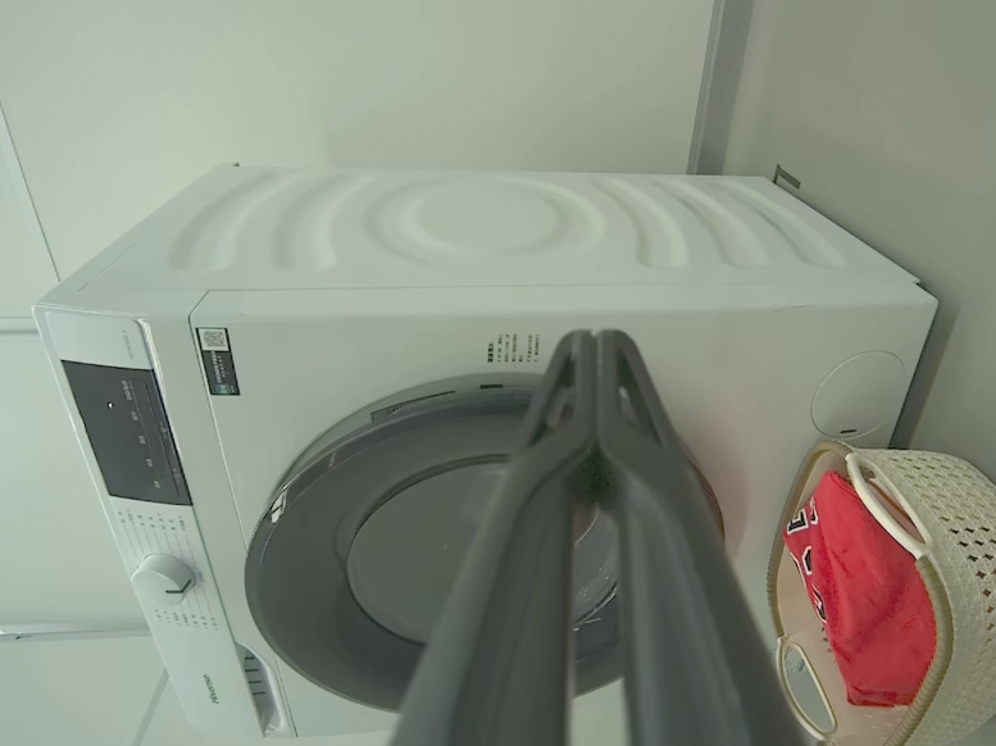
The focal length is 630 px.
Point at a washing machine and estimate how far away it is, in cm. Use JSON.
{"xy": [303, 336], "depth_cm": 54.0}
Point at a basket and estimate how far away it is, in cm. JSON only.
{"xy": [987, 564], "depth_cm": 45.9}
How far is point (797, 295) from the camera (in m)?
0.573
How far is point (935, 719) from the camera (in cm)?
44.8
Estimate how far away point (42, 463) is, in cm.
118.3
